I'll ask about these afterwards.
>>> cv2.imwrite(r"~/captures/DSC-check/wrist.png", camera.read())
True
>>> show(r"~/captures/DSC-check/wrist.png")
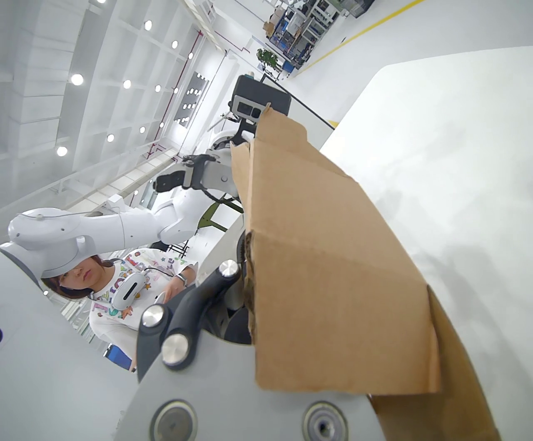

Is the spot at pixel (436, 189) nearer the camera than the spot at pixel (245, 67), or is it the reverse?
The spot at pixel (436, 189)

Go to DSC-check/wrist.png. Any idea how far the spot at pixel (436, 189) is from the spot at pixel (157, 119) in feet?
22.4 ft

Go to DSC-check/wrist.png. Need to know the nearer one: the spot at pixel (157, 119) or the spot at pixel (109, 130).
The spot at pixel (109, 130)

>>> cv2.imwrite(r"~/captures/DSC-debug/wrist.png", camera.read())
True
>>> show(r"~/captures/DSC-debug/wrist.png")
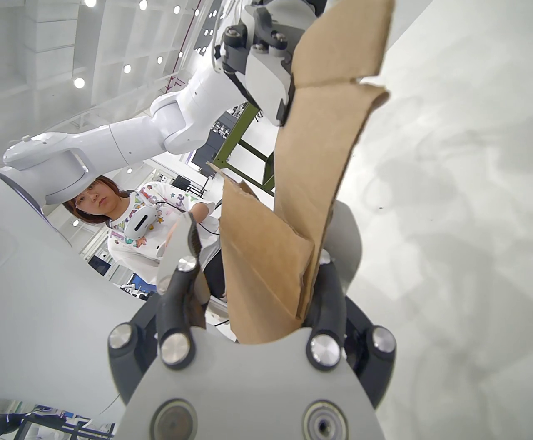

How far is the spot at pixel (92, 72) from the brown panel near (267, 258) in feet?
18.5 ft

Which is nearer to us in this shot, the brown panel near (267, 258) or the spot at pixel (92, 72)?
The brown panel near (267, 258)

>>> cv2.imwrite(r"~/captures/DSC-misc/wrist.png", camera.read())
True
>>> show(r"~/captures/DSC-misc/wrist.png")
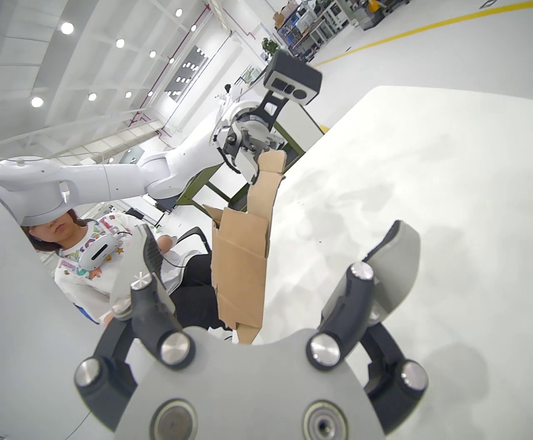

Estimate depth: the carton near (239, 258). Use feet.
0.7 ft

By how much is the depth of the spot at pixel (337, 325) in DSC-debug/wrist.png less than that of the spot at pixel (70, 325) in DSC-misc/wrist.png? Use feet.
0.8 ft

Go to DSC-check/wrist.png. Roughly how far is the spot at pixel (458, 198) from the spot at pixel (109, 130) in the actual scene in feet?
19.8 ft

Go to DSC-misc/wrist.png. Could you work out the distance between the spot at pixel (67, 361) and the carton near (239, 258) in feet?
1.2 ft

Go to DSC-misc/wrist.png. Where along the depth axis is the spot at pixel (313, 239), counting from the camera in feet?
1.3 ft

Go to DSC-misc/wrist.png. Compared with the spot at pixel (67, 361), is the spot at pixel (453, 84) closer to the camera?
No

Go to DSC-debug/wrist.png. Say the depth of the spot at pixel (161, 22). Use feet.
13.7 ft

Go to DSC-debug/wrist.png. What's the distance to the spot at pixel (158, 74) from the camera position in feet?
16.6 ft

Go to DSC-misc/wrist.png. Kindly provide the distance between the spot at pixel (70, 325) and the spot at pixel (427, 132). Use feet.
2.3 ft

